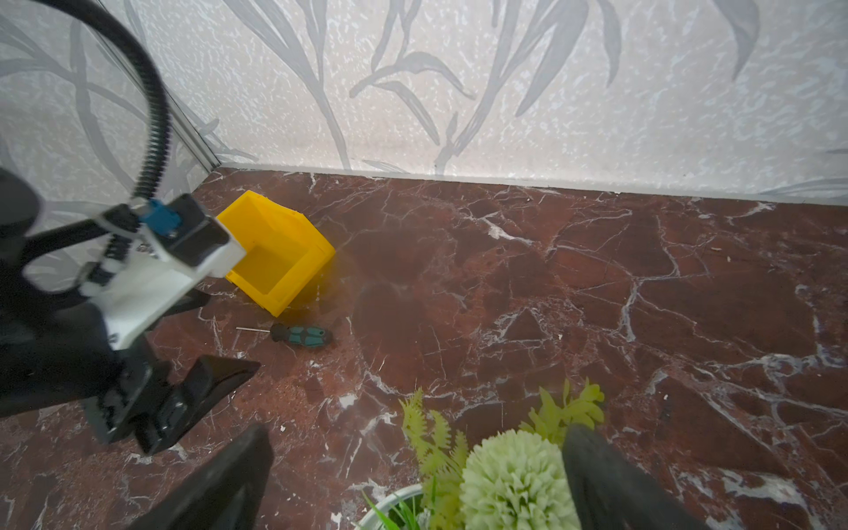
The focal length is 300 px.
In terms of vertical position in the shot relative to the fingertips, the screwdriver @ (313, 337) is further up.
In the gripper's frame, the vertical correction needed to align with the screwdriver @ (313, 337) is 6.1 inches down.
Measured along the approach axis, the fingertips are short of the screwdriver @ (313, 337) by 9.3 inches.
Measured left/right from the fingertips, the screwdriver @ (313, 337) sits 5.2 inches to the left.
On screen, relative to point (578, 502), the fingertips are higher.
